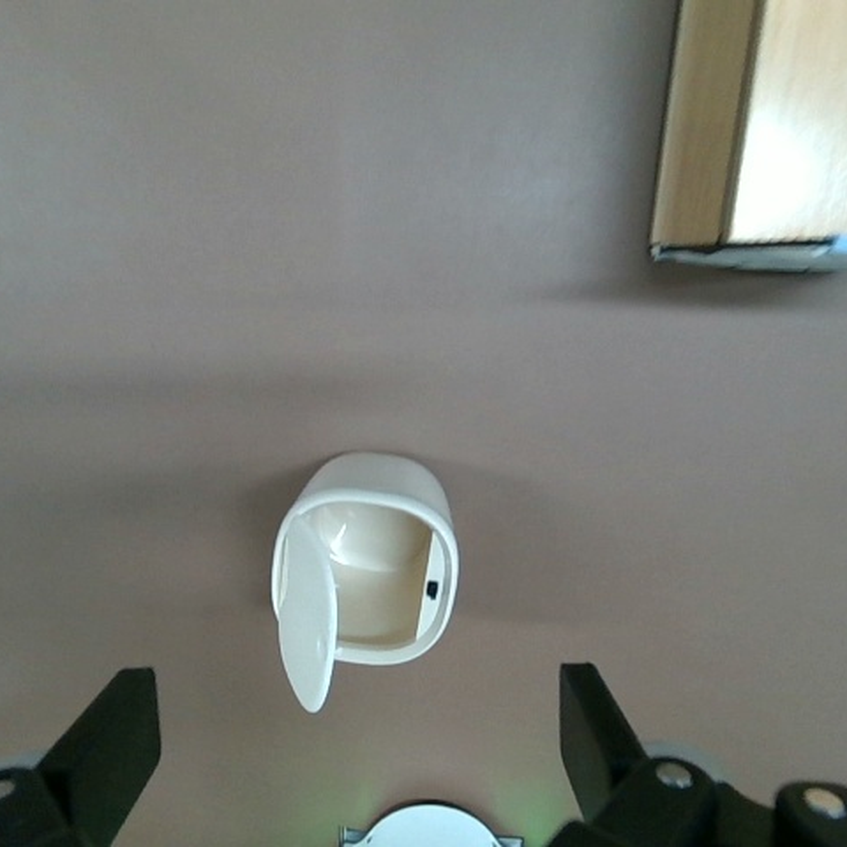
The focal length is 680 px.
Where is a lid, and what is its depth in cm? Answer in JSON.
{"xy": [307, 609], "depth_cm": 47.8}
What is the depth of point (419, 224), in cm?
55.0
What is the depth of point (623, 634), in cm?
62.8
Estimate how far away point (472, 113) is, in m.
0.53
